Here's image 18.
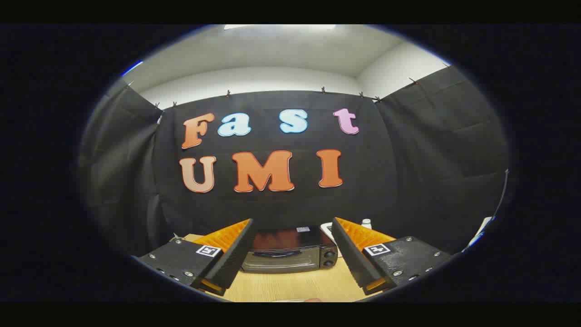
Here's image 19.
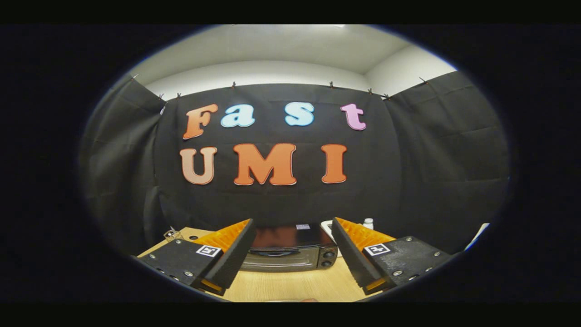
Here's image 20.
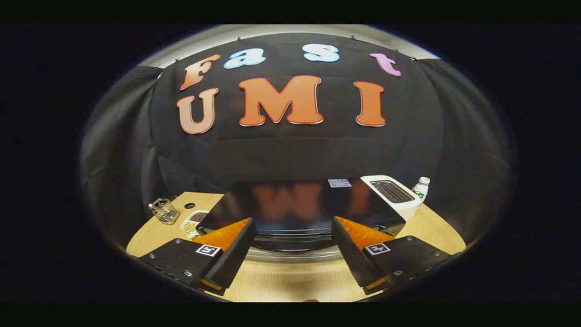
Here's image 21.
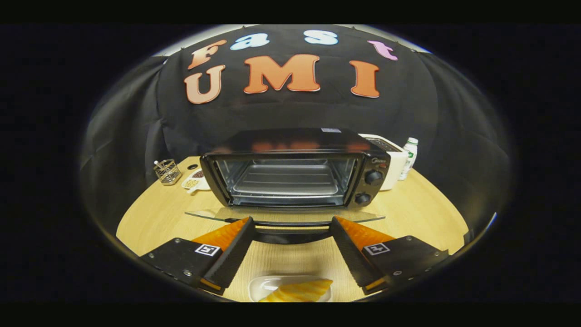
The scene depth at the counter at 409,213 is 0.338 m.
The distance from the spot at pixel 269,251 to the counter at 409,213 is 0.415 m.
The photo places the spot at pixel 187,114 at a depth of 0.711 m.
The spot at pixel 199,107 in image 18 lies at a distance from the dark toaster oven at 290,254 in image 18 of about 1.271 m.
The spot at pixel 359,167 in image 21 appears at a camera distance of 0.260 m.
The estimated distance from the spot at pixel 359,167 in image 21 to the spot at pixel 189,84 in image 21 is 1.033 m.
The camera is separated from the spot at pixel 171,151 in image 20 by 0.731 m.
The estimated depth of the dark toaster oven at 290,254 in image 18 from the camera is 0.399 m.
